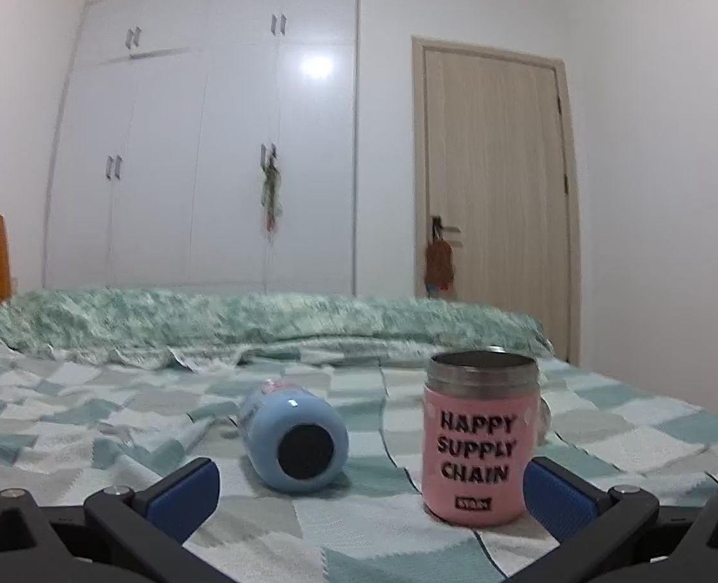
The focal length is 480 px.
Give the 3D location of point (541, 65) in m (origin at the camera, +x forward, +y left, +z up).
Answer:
(2.501, -1.071, 1.388)

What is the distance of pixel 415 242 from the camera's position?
2.413 m

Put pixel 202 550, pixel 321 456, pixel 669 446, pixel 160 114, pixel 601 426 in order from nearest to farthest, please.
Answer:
1. pixel 202 550
2. pixel 321 456
3. pixel 669 446
4. pixel 601 426
5. pixel 160 114

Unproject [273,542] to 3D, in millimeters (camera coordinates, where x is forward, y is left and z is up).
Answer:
(240, 50, -140)

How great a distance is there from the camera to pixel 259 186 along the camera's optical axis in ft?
7.771

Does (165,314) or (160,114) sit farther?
(160,114)

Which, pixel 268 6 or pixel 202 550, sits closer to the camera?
pixel 202 550

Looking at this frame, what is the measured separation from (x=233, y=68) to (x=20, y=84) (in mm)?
1189

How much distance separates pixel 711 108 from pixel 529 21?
1.495 m

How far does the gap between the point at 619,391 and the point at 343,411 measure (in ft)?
1.372

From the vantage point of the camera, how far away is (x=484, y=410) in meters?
0.283

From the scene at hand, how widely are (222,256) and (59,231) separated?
101.6 centimetres

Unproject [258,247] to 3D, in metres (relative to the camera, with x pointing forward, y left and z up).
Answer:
(2.358, 0.502, 0.224)

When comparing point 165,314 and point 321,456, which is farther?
point 165,314

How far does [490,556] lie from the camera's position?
233mm

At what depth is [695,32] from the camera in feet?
4.615

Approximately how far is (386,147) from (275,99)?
2.132 feet

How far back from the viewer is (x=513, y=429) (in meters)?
0.282

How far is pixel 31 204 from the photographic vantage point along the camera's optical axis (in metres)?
2.133

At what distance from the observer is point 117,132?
2.331 metres

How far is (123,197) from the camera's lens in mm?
2323

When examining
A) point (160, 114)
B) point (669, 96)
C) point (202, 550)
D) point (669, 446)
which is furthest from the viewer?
point (160, 114)

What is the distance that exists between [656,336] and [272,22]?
8.463ft
